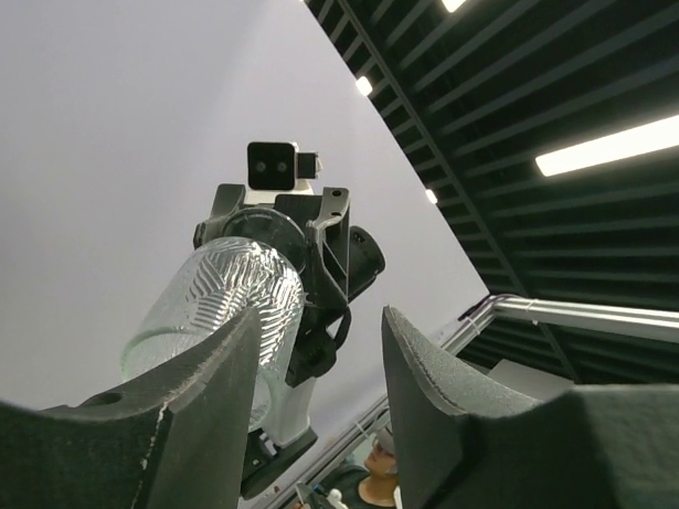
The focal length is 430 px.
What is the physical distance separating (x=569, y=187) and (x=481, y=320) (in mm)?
1476

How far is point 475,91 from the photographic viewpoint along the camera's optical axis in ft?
7.192

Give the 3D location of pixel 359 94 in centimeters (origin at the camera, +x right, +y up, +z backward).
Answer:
(4.1, 32.8, -89.1)

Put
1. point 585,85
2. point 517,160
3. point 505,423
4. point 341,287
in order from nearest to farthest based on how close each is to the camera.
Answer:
point 505,423 → point 341,287 → point 585,85 → point 517,160

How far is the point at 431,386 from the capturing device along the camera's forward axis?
0.262 ft

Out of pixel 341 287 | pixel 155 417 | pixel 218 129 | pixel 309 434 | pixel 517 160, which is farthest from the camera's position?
pixel 517 160

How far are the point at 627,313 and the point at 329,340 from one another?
0.487 m

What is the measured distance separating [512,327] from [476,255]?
61.5 cm

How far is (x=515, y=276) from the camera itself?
8.949 ft

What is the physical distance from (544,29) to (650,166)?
2.241ft

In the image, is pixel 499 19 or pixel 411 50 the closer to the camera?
pixel 499 19

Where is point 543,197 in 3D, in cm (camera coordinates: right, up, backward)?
(106.1, 29.8, -223.8)

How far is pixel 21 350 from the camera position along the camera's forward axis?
0.727m

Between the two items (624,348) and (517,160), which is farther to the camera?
(624,348)

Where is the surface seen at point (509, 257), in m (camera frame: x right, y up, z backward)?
(1.070, -0.021, -2.714)

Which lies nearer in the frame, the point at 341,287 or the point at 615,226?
the point at 341,287

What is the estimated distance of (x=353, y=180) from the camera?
885 mm

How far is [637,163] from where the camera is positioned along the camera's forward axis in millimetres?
1724

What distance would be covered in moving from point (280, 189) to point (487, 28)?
1848mm

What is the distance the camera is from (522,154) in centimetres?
213.2

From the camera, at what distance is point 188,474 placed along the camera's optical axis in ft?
0.251

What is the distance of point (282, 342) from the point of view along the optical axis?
0.698ft

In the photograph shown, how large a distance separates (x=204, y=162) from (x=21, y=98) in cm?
31.5
